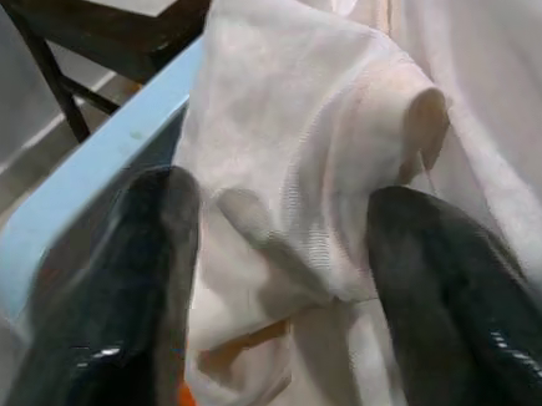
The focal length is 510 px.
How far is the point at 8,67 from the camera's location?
3.113ft

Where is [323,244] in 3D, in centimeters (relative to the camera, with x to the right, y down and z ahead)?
(1.1, 0.9, 10.8)

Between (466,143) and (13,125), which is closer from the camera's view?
(466,143)

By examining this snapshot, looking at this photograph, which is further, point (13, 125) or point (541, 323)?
point (13, 125)

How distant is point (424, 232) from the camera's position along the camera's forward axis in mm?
81

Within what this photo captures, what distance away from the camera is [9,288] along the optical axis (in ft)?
0.588

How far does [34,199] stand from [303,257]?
0.416ft

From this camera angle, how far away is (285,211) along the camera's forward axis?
0.356 feet

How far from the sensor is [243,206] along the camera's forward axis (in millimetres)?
116

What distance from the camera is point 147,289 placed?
2.53 inches

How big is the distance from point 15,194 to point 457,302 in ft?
3.727

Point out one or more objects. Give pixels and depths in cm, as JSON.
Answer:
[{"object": "white shirt", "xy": [323, 181], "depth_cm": 10.6}]

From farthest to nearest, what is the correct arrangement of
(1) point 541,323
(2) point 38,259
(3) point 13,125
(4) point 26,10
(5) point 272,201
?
(3) point 13,125 > (4) point 26,10 > (2) point 38,259 > (5) point 272,201 > (1) point 541,323

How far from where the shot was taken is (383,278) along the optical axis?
3.52 inches

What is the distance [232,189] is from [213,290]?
0.103 ft

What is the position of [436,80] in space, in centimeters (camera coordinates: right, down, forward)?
(3.5, -2.6, 10.7)

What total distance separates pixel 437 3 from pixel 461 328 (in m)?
0.073

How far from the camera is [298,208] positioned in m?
0.107
